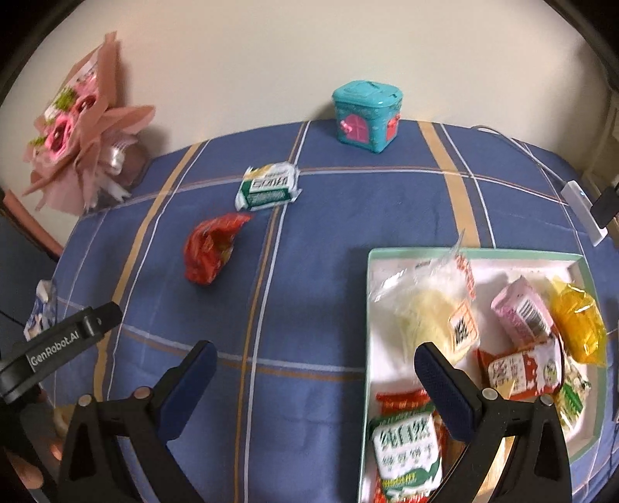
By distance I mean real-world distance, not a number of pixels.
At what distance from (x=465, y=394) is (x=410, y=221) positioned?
0.196m

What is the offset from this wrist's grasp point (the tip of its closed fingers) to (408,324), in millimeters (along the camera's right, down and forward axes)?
(58, -4, 9)

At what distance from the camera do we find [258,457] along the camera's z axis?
0.490ft

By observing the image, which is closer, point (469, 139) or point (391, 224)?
point (391, 224)

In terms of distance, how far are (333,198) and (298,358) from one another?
0.171 metres

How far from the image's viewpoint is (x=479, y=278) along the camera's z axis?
188mm

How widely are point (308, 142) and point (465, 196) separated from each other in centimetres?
23.3

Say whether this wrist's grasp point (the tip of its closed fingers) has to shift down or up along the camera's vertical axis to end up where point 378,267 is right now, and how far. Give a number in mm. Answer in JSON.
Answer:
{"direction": "up", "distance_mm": 41}

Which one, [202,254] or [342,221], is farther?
[342,221]

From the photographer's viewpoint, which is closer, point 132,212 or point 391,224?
point 391,224

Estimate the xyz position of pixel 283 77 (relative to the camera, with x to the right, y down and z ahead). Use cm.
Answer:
(-4.9, -31.5, 28.6)

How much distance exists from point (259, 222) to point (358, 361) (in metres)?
0.178

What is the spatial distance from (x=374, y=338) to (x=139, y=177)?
531 mm

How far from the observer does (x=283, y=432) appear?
0.159 meters

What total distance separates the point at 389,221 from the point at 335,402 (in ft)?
0.579

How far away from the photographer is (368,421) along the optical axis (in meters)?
0.138

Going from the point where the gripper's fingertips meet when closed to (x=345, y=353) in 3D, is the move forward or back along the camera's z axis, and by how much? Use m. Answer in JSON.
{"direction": "forward", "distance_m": 0.054}

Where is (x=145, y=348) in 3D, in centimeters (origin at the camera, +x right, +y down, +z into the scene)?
(-18.9, 8.5, 20.8)

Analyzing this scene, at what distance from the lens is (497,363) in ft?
0.439

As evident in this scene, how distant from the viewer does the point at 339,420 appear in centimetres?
15.9

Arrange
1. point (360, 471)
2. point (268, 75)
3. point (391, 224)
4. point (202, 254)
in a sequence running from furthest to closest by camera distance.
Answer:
point (268, 75)
point (391, 224)
point (202, 254)
point (360, 471)

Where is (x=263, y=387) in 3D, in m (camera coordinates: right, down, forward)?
(-0.042, 0.096, 0.179)

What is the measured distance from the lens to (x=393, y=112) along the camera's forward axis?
0.803 feet

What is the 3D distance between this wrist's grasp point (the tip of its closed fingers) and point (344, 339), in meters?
0.066

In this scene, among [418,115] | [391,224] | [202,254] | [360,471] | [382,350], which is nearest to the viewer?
[360,471]

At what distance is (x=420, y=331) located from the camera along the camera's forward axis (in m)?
0.131

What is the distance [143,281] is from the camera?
0.821 ft
